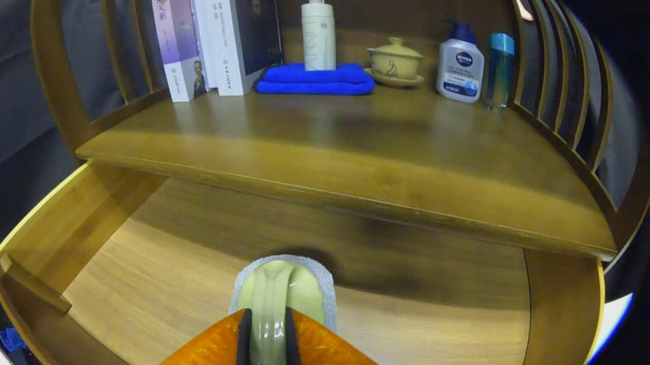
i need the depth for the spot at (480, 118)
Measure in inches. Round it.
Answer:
Approx. 11 inches.
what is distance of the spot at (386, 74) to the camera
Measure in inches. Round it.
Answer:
Approx. 13 inches.
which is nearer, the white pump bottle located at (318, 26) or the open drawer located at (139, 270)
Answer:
The open drawer.
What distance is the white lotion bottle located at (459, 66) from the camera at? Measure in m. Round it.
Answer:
Approx. 0.29 meters.
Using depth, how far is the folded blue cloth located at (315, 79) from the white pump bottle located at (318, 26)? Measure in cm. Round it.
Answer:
Approx. 10 centimeters.
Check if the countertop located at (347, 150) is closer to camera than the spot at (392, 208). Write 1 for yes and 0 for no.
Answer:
0
